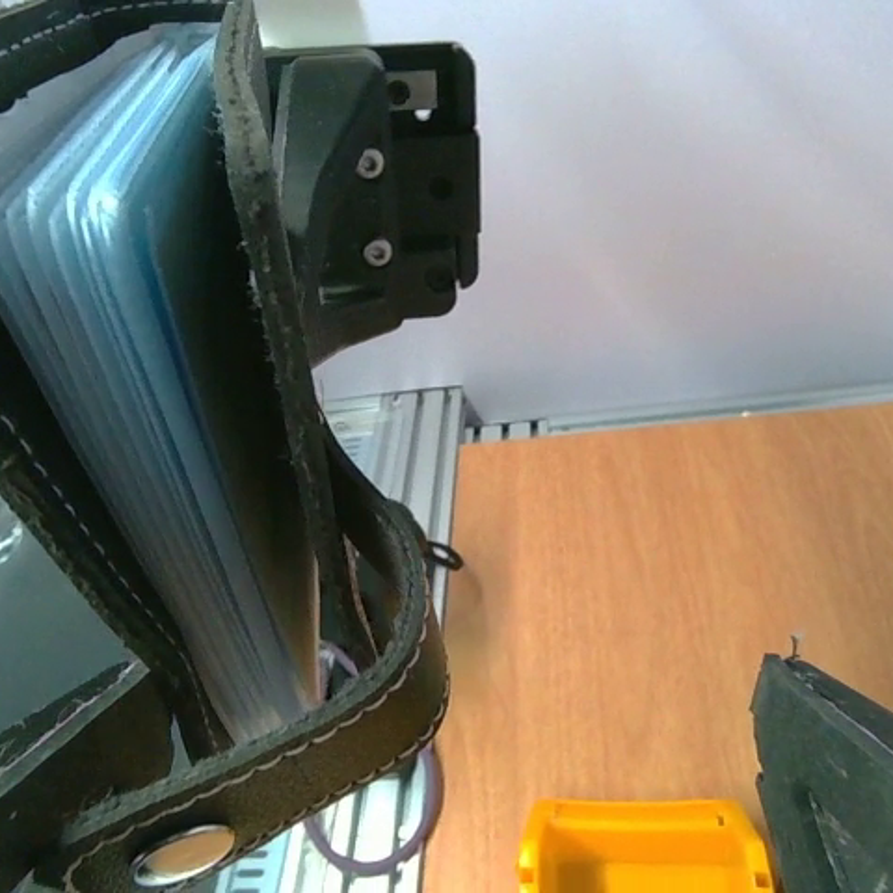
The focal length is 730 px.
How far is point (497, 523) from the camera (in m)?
0.645
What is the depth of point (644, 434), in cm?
69.3
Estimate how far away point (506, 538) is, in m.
0.632
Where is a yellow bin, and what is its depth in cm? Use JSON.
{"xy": [696, 845], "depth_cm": 40.4}
